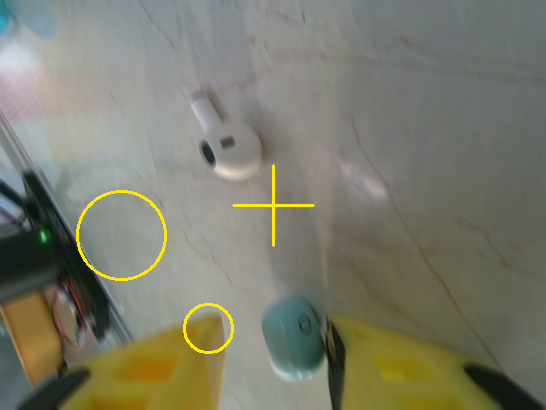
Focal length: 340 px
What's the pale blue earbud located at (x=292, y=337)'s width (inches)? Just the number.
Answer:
0.6
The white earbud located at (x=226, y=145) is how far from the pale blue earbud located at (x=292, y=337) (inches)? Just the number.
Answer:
2.1
